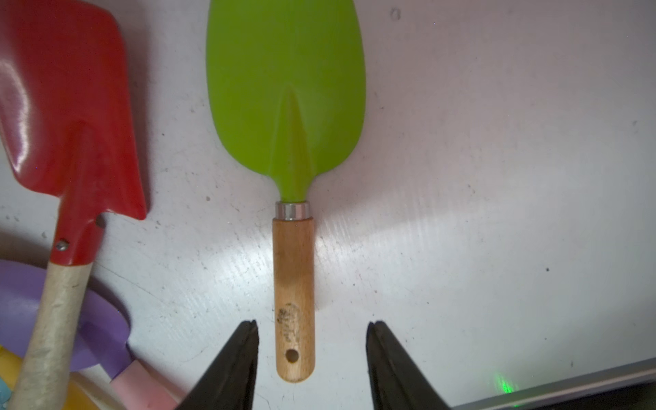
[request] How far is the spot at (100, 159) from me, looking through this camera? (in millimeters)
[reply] about 117 millimeters
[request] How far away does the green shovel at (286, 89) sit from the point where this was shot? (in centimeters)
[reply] about 10.5 centimeters
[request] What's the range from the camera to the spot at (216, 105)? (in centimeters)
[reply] about 10.6 centimeters
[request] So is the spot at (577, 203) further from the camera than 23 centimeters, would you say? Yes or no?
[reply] no
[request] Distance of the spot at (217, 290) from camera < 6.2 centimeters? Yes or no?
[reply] no
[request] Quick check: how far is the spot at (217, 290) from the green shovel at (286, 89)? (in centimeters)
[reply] about 11.9 centimeters
